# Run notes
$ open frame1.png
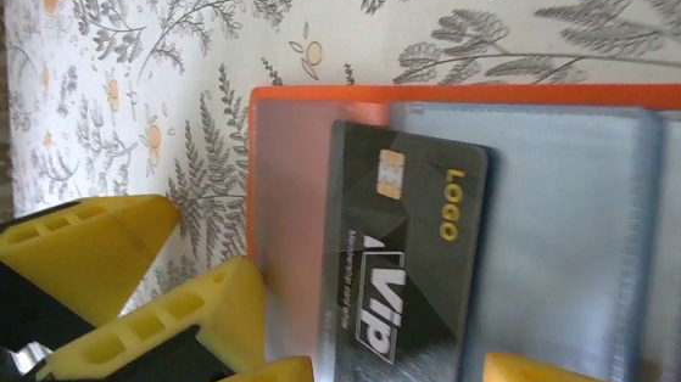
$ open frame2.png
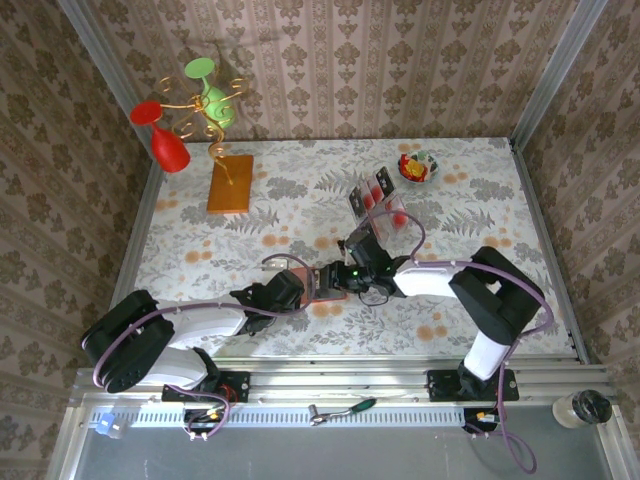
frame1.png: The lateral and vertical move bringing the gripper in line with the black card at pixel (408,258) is 0 centimetres right and 1 centimetre up.
